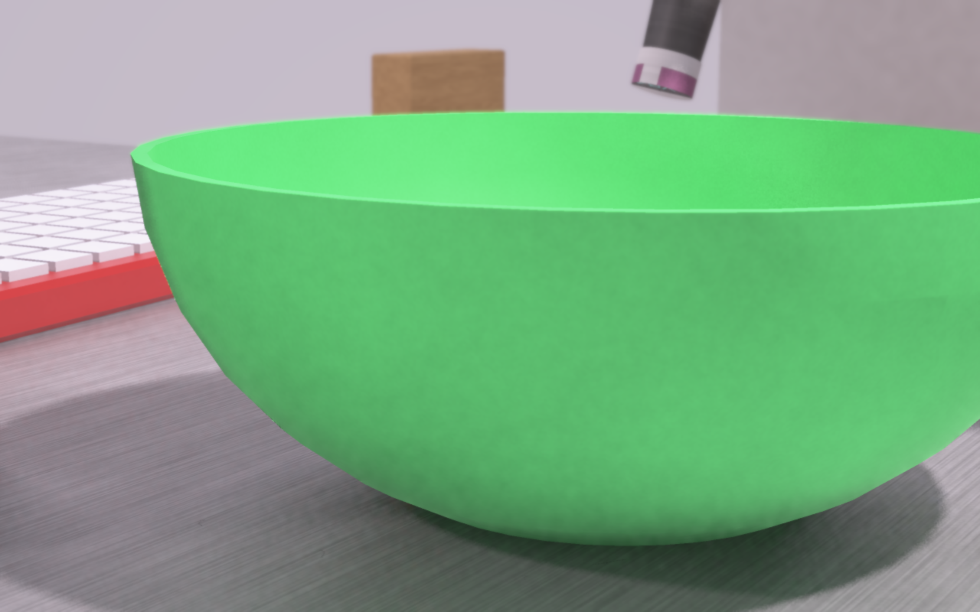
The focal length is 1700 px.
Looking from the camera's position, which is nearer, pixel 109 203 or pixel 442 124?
pixel 442 124

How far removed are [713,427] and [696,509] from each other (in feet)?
0.08

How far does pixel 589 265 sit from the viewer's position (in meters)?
0.24

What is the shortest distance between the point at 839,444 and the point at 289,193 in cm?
9.3

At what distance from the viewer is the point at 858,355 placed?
25.1 cm

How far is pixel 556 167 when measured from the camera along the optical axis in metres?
0.41

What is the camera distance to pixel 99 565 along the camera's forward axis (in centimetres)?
28.6

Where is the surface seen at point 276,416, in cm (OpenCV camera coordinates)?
(-3.7, 1.9, 29.5)

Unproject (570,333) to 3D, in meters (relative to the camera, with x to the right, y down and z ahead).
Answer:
(0.011, 0.004, 0.244)

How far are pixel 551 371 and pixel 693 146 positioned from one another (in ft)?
0.56

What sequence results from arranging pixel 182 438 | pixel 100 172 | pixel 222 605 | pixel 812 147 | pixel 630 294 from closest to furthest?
pixel 630 294 → pixel 222 605 → pixel 182 438 → pixel 812 147 → pixel 100 172

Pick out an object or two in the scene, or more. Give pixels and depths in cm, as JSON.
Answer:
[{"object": "bowl", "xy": [586, 310], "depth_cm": 24.1}]

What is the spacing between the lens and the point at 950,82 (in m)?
4.38

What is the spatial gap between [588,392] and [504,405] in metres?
0.01

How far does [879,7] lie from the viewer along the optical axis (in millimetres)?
4624

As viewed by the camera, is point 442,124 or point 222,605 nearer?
point 222,605

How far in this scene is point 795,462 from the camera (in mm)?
265

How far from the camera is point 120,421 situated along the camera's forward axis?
1.244ft
